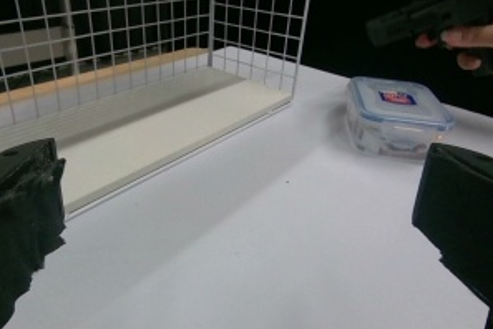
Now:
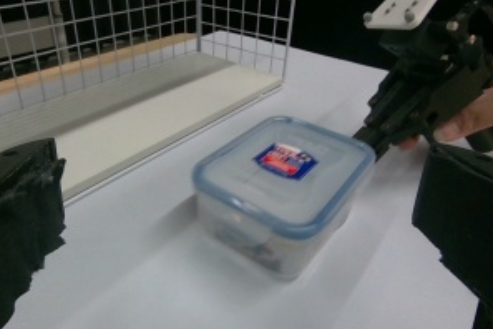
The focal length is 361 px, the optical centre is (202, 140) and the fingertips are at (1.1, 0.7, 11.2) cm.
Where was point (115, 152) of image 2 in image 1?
[128, 162]
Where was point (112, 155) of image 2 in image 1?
[125, 165]
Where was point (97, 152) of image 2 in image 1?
[110, 161]
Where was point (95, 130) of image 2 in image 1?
[108, 140]
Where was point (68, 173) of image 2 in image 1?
[82, 182]
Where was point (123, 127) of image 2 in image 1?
[136, 138]
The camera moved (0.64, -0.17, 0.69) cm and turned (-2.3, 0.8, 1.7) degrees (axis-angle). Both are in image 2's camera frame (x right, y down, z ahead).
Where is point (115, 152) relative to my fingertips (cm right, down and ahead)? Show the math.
In image 1: (128, 162)
Lens distortion: small
With the camera's turn undone = (128, 162) rotated by (2.3, -0.8, -1.7) degrees = (123, 150)
Parallax in x = 123 − 115 = 8 px, too small to triangulate
Estimated depth ≈ 32.4 cm
Right of the camera = (x − centre x) × depth ÷ focal length = (115 − 202) × 32.4 ÷ 361 = -7.8 cm
Down from the camera = (y − centre y) × depth ÷ focal length = (152 − 140) × 32.4 ÷ 361 = 1.1 cm
Offset = (right, down, depth) − fingertips = (-7.8, 1.1, 32.4) − (1.1, 0.7, 11.2) = (-8.9, 0.4, 21.2) cm
Between the fingers? no
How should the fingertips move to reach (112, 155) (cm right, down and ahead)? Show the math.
In image 1: (125, 165)
Lens distortion: small
With the camera's turn undone = (125, 165) rotated by (2.3, -0.8, -1.7) degrees = (120, 153)
Parallax in x = 120 − 112 = 8 px, too small to triangulate
Estimated depth ≈ 31.9 cm
Right of the camera = (x − centre x) × depth ÷ focal length = (112 − 202) × 31.9 ÷ 361 = -8.0 cm
Down from the camera = (y − centre y) × depth ÷ focal length = (155 − 140) × 31.9 ÷ 361 = 1.3 cm
Offset = (right, down, depth) − fingertips = (-8.0, 1.3, 31.9) − (1.1, 0.7, 11.2) = (-9.1, 0.6, 20.7) cm
Between the fingers? no
